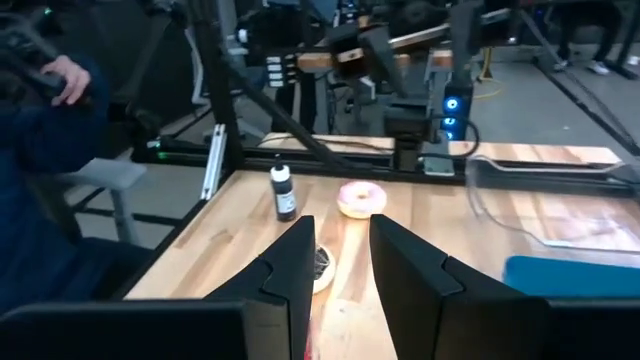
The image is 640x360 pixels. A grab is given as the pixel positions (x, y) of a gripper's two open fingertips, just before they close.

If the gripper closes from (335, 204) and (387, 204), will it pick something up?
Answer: Yes

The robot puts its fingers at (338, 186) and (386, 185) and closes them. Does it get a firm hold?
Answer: No

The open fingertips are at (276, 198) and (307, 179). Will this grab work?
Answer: No

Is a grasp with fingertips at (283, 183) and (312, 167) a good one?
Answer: No

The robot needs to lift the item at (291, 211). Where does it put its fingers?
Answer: [[256, 184], [305, 181]]

